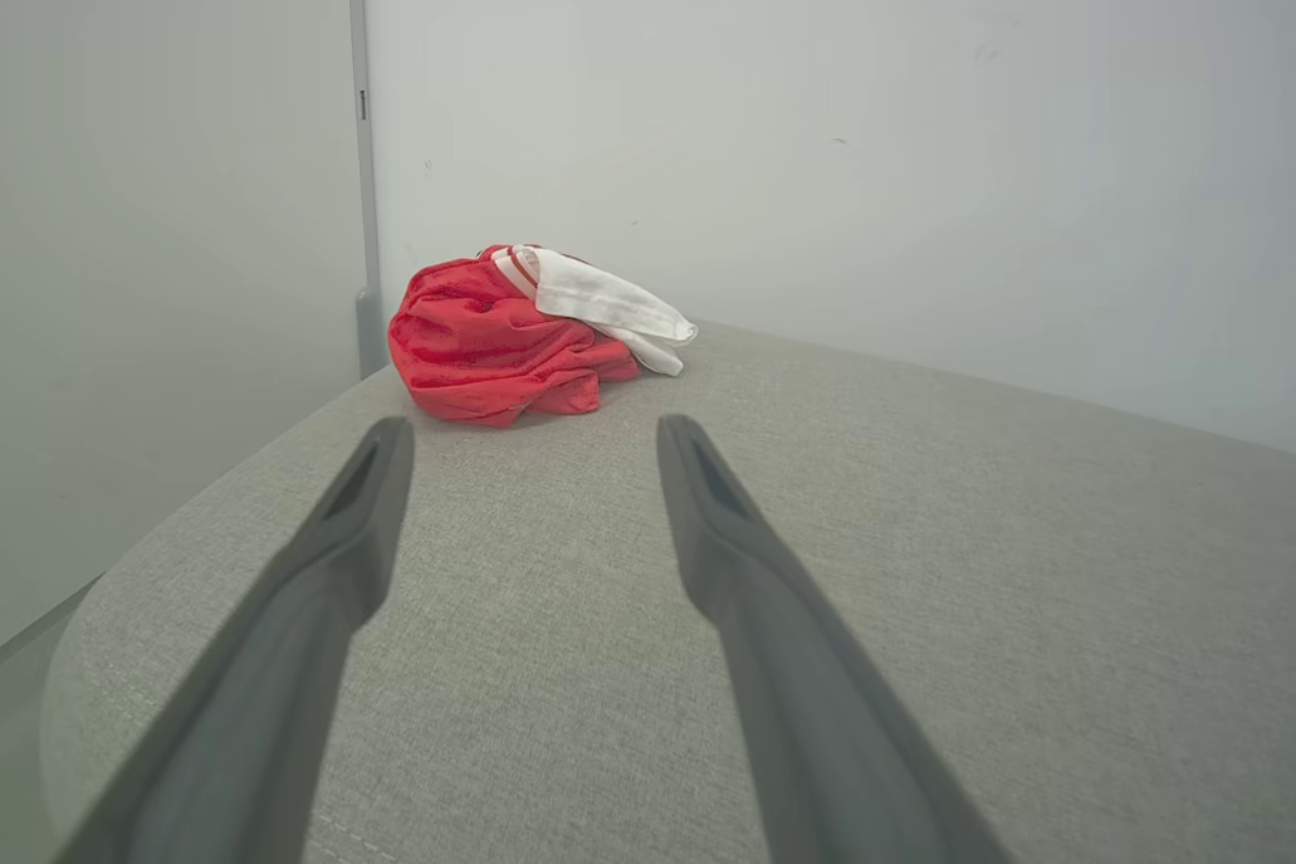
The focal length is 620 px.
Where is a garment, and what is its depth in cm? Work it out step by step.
Location: (495, 359)
Endpoints: (410, 283), (570, 413)
Apparent size = sqrt((570 - 410)^2 + (413 - 283)^2) = 206 px
Real size ≈ 13.0 cm
Distance = focal length * real size / apparent size = 620 * 13.0 / 206 = 39.1 cm
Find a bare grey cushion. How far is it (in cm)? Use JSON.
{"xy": [1089, 564], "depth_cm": 28.8}
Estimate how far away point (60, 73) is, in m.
0.492
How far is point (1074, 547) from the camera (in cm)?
29.8
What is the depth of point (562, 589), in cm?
27.3
